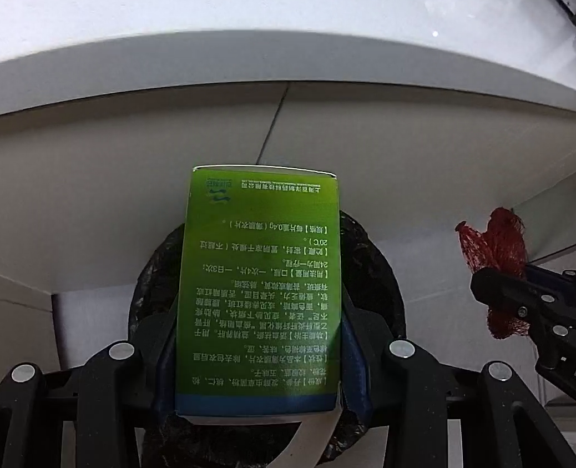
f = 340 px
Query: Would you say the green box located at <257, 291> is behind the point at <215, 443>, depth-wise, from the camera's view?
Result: No
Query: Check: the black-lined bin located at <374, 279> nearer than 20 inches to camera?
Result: Yes
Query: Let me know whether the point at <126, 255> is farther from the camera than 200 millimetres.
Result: Yes
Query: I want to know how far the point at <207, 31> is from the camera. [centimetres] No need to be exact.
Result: 13 centimetres
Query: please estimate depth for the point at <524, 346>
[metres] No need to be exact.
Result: 1.18 metres
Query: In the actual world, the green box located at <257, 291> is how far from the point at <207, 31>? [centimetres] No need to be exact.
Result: 11 centimetres
